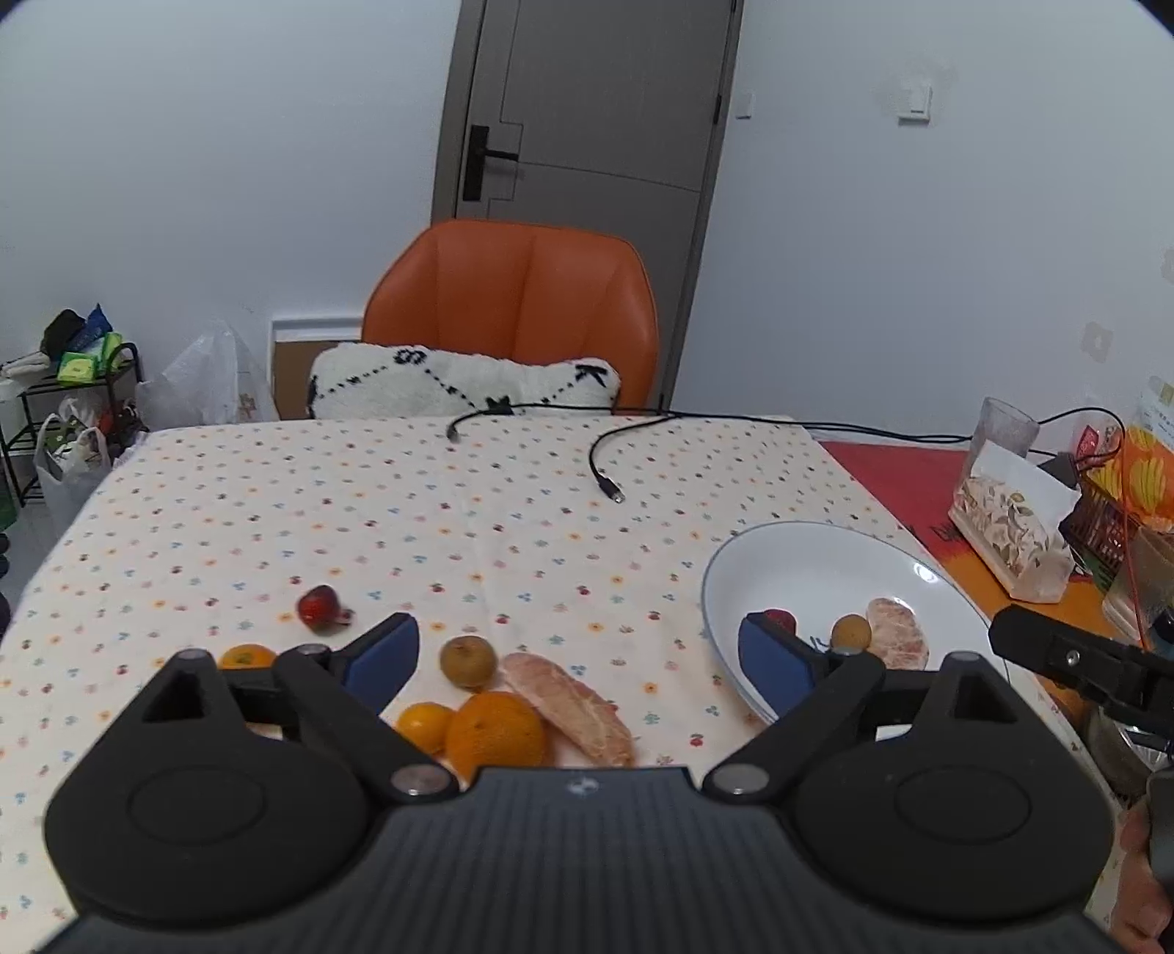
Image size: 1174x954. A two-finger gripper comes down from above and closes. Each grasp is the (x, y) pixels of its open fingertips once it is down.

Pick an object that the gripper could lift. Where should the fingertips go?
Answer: [[268, 642], [372, 594]]

